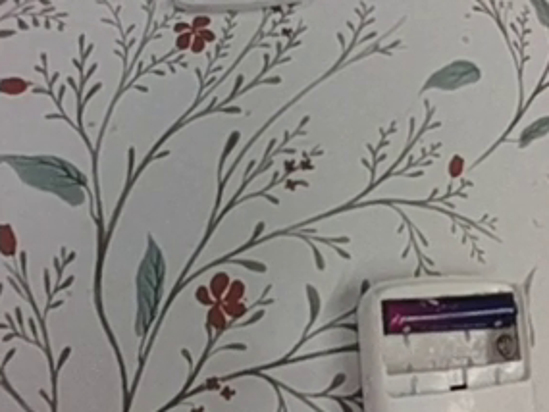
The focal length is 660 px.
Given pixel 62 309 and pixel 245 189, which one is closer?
pixel 62 309

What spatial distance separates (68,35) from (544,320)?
0.186 m

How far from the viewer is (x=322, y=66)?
8.64 inches

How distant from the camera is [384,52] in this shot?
8.89 inches

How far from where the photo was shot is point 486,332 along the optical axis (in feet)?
0.635

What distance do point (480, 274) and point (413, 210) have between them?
0.031m

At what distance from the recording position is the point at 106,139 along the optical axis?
0.198 m

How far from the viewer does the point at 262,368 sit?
189mm

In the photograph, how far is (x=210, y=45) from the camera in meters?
0.213

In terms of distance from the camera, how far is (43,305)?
0.181 metres

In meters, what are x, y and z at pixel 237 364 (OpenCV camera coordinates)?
(-0.011, 0.046, 0.187)

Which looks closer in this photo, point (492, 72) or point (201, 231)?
point (201, 231)

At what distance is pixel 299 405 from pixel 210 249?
2.09 inches

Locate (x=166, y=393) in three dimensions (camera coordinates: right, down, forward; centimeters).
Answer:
(-3.1, 5.3, 18.1)

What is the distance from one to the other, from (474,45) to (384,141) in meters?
0.058

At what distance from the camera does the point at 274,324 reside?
0.633 feet

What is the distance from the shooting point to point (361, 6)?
22.9 cm

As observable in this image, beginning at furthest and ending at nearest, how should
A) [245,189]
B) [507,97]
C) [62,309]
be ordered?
[507,97] > [245,189] > [62,309]

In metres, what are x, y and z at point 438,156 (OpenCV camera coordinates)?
(0.056, -0.017, 0.219)

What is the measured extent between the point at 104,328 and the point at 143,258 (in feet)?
0.076

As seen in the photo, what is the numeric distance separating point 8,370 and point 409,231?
0.130 m

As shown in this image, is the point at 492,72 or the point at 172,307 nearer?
the point at 172,307

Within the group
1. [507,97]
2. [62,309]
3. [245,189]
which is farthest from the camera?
[507,97]
